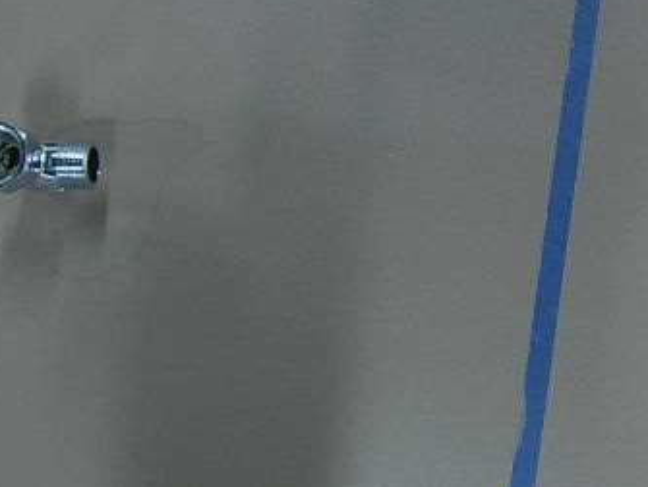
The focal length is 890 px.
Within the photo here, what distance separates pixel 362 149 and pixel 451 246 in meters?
0.06

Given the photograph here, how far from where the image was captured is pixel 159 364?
0.39 metres

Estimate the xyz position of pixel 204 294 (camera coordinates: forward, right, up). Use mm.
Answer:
(384, -51, -22)

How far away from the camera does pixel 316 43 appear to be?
381mm

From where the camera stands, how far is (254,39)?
384 millimetres

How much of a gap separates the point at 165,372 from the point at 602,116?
0.704ft

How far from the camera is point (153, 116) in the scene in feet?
1.27

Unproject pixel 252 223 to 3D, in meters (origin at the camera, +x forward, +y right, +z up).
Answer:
(0.383, -0.030, 0.009)

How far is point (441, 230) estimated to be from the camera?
37.6cm

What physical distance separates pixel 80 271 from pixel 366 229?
124 mm

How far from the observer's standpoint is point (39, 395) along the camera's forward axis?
38.8 centimetres

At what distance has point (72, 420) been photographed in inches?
15.25

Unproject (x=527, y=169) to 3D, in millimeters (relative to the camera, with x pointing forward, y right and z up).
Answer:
(374, 86, 32)

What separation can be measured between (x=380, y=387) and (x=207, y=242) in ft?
0.31

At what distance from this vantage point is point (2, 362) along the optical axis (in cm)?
39.0

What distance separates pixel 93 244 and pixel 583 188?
0.21 metres

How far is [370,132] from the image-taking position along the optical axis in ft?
1.24

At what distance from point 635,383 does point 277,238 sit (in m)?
0.16
